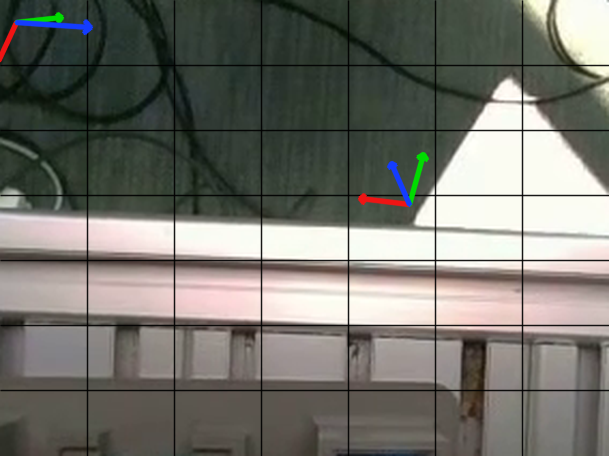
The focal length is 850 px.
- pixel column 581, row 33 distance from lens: 1142 mm
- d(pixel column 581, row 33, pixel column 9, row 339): 1012 mm
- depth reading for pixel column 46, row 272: 296 mm
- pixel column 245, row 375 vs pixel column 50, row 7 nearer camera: pixel column 245, row 375
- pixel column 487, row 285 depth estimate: 291 mm
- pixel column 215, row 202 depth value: 1131 mm
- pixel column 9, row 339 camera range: 294 mm
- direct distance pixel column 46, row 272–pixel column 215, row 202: 837 mm
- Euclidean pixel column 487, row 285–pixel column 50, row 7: 1016 mm
